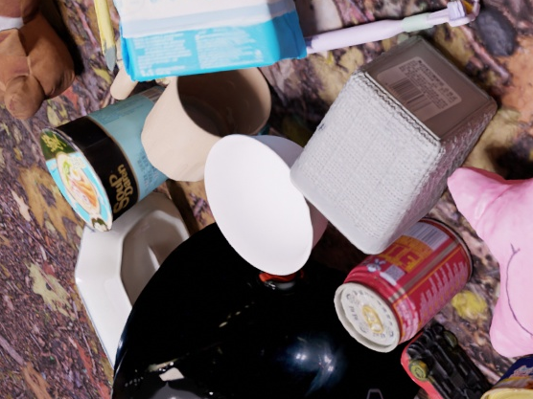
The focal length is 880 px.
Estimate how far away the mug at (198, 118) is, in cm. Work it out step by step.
Endpoints: (142, 125), (266, 124)
True span ≈ 10.5 cm
Apparent span = sqrt((266 - 142)^2 + (125 - 124)^2) = 124 px
Distance = focal length * true span / apparent span = 880 * 10.5 / 124 = 74.5 cm
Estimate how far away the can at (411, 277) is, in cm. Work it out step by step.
Endpoints: (349, 334), (455, 232)
True span ≈ 11.2 cm
Apparent span = sqrt((455 - 349)^2 + (334 - 232)^2) = 147 px
Distance = focal length * true span / apparent span = 880 * 11.2 / 147 = 67.0 cm
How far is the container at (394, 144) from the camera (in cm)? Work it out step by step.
Endpoints: (456, 66), (324, 217)
True span ≈ 13.8 cm
Apparent span = sqrt((456 - 324)^2 + (217 - 66)^2) = 201 px
Distance = focal length * true span / apparent span = 880 * 13.8 / 201 = 60.4 cm
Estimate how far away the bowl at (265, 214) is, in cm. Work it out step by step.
Endpoints: (268, 135), (268, 274)
True span ≈ 11.1 cm
Apparent span = 274 - 135 = 139 px
Distance = focal length * true span / apparent span = 880 * 11.1 / 139 = 70.3 cm
